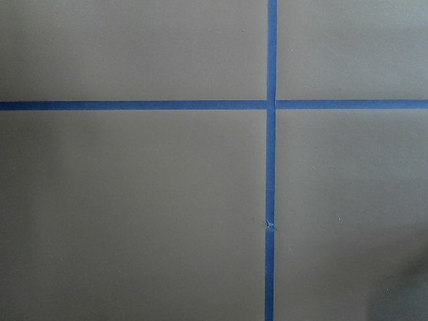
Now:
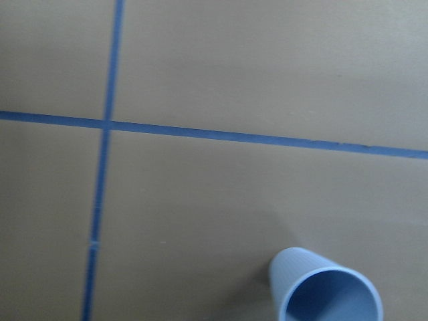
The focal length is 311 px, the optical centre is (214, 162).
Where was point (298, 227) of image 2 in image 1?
out of view
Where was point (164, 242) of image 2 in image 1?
[340, 218]
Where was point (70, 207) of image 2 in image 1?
[243, 192]
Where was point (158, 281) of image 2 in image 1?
[337, 258]
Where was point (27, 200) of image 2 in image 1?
[199, 189]
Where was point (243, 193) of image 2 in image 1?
[418, 161]
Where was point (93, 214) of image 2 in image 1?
[267, 197]
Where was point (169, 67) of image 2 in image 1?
[331, 36]
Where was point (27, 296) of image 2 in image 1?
[209, 283]
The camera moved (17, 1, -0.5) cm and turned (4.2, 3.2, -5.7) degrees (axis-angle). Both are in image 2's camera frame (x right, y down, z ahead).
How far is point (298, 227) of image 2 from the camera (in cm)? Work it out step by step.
Same point in image 1: out of view, so can't triangulate
Depth by eye ≈ 35.8 cm
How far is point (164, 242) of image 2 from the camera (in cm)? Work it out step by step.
Same point in image 1: (340, 218)
Lens distortion: small
Corrected for the turn = (340, 218) rotated by (-4.2, -3.2, 5.7) degrees = (315, 252)
Parallax in x = 315 - 164 = 151 px
Pixels from centre = 315 - 214 = 101 px
Depth = (focal length × move right - pixels from centre × move ahead) / parallax = (311 × 17 - 101 × (-0.5)) / 151 = (5287 - (-50.5)) / 151 = 5337.5 / 151 = 35.3 cm
